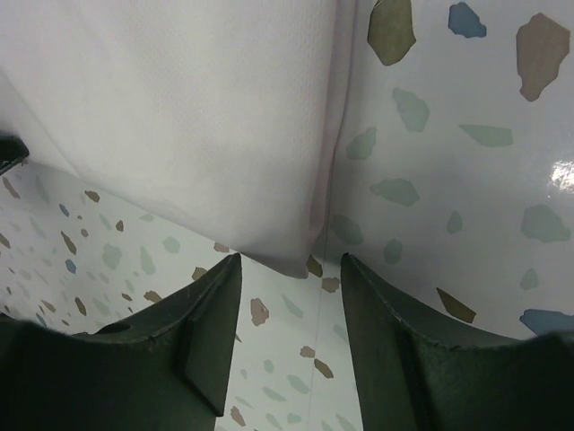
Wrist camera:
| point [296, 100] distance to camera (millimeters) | 111 |
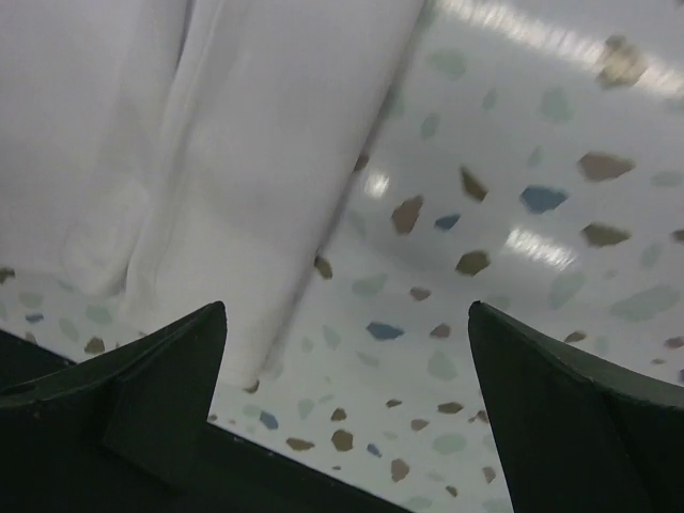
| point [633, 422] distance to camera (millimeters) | 63 |
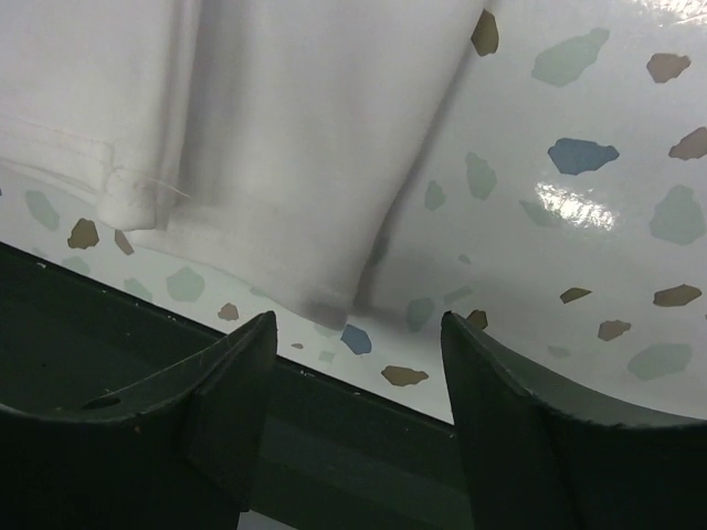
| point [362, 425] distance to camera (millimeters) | 201 |
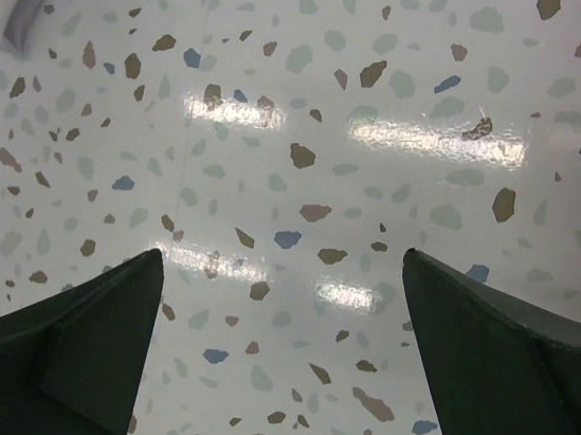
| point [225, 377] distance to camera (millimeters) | 302 |
